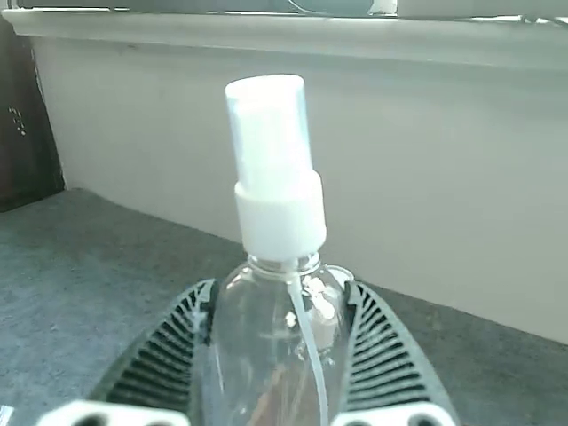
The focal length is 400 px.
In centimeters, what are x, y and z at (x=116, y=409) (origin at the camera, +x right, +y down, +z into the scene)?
(-3.2, 3.5, 7.2)

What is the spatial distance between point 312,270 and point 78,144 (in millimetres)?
609

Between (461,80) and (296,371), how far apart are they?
11.53 inches

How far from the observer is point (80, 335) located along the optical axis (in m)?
0.37

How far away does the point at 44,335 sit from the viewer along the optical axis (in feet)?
1.22

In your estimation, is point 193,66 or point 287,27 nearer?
point 287,27

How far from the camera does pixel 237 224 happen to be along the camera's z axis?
1.684ft

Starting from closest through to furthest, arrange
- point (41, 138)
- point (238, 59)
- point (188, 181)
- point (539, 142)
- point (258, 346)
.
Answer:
point (258, 346) → point (539, 142) → point (238, 59) → point (188, 181) → point (41, 138)

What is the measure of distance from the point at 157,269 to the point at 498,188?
36.6 centimetres

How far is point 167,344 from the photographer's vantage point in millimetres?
93

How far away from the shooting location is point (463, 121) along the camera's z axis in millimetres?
335

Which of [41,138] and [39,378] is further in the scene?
[41,138]

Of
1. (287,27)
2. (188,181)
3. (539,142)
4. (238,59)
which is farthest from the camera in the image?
(188,181)

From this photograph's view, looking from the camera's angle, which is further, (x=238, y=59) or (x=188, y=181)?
(x=188, y=181)

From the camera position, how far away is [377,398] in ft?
0.27

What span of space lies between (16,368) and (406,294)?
0.37 meters

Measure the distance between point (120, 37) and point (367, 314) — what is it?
474 mm

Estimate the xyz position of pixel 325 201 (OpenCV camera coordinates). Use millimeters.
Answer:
(34, -13, 435)

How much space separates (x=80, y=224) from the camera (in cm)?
56.1

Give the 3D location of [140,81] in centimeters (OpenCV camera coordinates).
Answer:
(-19.0, -16.4, 49.7)

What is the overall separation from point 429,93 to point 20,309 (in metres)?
0.44

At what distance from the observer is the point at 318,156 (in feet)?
1.37

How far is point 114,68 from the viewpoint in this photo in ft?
1.68
